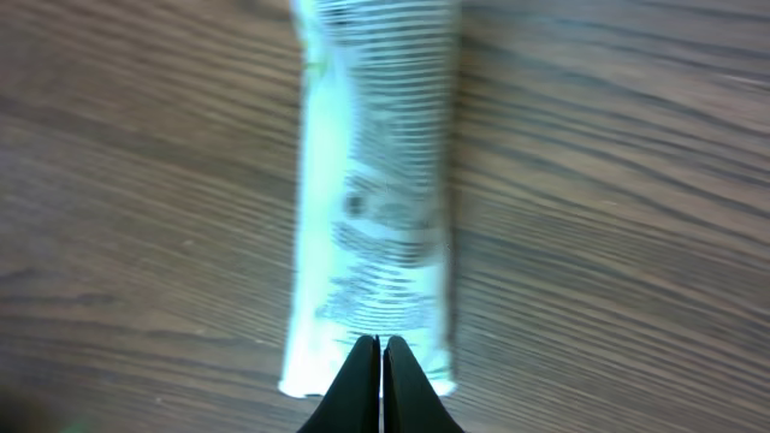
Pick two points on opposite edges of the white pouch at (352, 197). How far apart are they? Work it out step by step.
True span: about 5.3 cm
Opposite edges: (298, 197), (444, 199)
Span in the image = sqrt((444 - 298)^2 + (199 - 197)^2) = 146 px
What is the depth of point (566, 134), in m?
0.135
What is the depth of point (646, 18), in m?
0.119
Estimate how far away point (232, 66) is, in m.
0.148
